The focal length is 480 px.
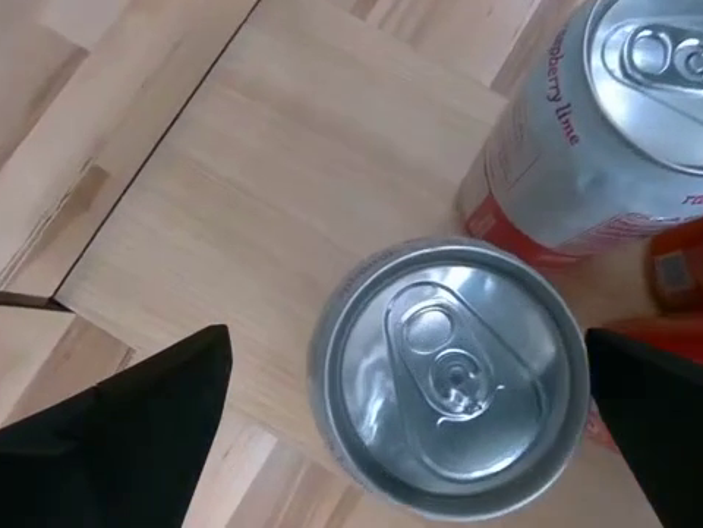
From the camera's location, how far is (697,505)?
72 mm

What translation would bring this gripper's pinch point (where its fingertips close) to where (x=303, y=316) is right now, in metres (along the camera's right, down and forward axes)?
(-0.038, 0.006, 0.112)

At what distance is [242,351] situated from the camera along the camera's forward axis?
0.22m

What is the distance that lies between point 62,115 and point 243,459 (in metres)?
0.23

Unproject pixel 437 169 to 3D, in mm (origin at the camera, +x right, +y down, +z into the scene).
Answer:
(42, -46, 229)

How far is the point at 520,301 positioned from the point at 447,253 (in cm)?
1.8

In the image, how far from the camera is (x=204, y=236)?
228 mm

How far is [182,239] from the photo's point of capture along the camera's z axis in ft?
0.75

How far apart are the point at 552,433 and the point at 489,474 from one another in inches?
0.60

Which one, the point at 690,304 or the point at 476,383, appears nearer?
the point at 476,383

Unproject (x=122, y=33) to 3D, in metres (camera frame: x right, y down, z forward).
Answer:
(-0.141, -0.142, 0.295)

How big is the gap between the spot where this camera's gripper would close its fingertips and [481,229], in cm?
10.3

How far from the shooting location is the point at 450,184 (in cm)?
22.8

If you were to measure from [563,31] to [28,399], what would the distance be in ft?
0.97

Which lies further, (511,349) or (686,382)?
(511,349)

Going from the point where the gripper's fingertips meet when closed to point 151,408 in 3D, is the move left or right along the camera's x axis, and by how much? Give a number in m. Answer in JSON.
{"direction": "left", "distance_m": 0.047}

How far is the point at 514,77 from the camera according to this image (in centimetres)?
28.2

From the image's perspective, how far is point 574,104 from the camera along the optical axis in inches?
4.28

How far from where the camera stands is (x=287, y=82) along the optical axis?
239 millimetres

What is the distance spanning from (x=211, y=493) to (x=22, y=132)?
0.23 meters

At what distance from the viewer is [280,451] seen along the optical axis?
252 millimetres

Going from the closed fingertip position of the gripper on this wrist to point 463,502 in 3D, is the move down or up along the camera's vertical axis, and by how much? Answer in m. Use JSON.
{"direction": "down", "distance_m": 0.029}

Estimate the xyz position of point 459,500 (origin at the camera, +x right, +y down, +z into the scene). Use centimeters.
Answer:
(2.2, 4.7, 9.3)

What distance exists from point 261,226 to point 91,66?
16.7cm

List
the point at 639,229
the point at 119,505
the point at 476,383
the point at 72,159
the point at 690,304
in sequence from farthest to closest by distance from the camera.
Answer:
the point at 72,159 → the point at 690,304 → the point at 639,229 → the point at 476,383 → the point at 119,505

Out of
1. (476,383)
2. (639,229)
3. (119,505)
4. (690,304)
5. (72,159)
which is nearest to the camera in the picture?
(119,505)
